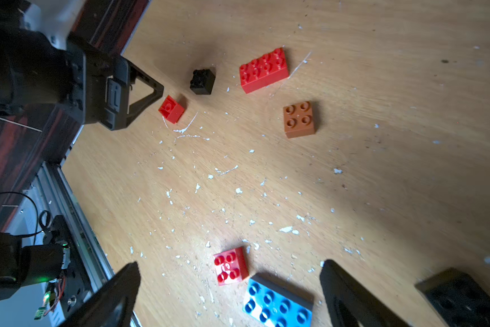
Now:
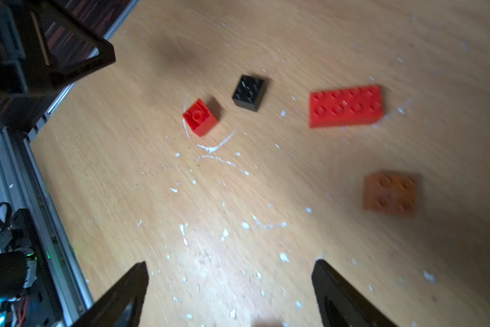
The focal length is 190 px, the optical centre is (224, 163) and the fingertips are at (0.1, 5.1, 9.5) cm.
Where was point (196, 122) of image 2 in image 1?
[168, 112]
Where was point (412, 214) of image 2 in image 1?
[311, 125]
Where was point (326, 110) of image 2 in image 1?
[249, 75]
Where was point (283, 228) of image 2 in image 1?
[236, 170]
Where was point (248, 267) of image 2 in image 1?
[215, 206]
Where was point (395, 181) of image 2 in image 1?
[297, 107]
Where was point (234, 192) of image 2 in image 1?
[201, 155]
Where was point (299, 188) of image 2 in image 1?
[244, 137]
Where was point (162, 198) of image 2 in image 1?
[153, 176]
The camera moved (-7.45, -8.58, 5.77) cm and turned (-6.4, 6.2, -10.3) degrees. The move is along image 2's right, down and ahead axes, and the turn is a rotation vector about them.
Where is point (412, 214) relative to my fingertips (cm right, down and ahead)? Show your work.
In image 1: (311, 125)
Lens distortion: small
With the camera's turn undone = (311, 125) rotated by (6.4, -6.2, 10.3) degrees = (296, 119)
Disparity in x = 296 - 412 = -116 px
Pixels from centre = 296 - 224 = 72 px
Depth = (focal length × move right - pixels from centre × move ahead) / disparity = (190 × (-7.45) - 72 × 5.77) / (-116) = (-1415.5 - 415.44) / (-116) = -1830.94 / (-116) = 15.8 cm
Right of the camera ≈ 15.6 cm
Down from the camera ≈ 4.0 cm
Offset = (right, down, depth) - fingertips = (15.6, 4.0, 15.8) - (0.1, 5.1, 9.5) = (15.5, -1.1, 6.3) cm
Between the fingers? no
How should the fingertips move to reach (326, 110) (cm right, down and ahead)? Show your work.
In image 1: (249, 75)
Lens distortion: small
With the camera's turn undone = (249, 75) rotated by (6.4, -6.2, 10.3) degrees = (247, 54)
Disparity in x = 247 - 326 = -79 px
Pixels from centre = 247 - 224 = 23 px
Depth = (focal length × move right - pixels from centre × move ahead) / disparity = (190 × (-7.45) - 23 × 5.77) / (-79) = (-1415.5 - 132.71) / (-79) = -1548.21 / (-79) = 19.6 cm
Right of the camera ≈ 10.5 cm
Down from the camera ≈ -5.0 cm
Offset = (right, down, depth) - fingertips = (10.5, -5.0, 19.6) - (0.1, 5.1, 9.5) = (10.4, -10.1, 10.1) cm
Between the fingers? no
